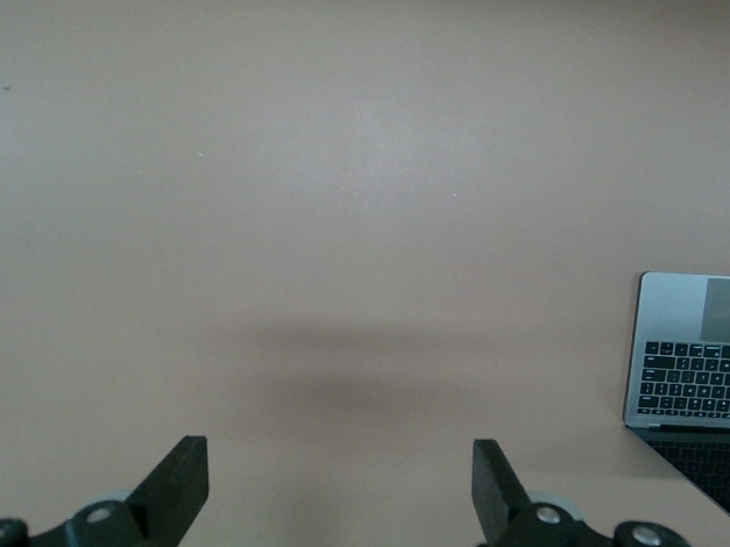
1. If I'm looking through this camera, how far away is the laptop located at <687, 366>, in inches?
23.1
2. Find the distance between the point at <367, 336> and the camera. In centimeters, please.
59.9
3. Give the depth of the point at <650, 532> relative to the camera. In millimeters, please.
93
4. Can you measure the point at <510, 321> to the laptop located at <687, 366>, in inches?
9.6
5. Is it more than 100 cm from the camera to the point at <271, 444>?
no
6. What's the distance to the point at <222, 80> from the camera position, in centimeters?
57.1
